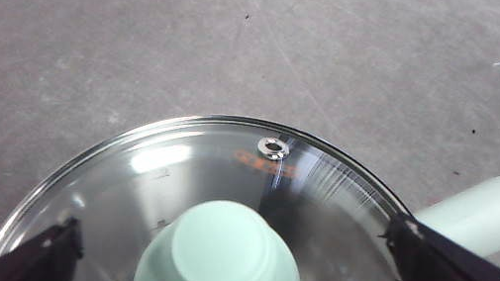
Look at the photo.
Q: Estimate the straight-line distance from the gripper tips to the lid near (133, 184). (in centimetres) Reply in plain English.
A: About 5.5 cm from the lid near (133, 184).
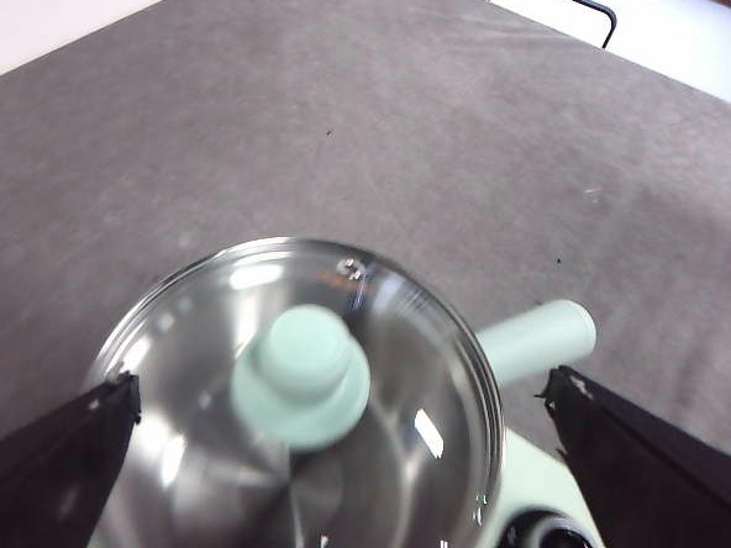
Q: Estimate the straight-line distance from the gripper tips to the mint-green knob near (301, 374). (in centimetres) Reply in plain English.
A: About 6.0 cm from the mint-green knob near (301, 374).
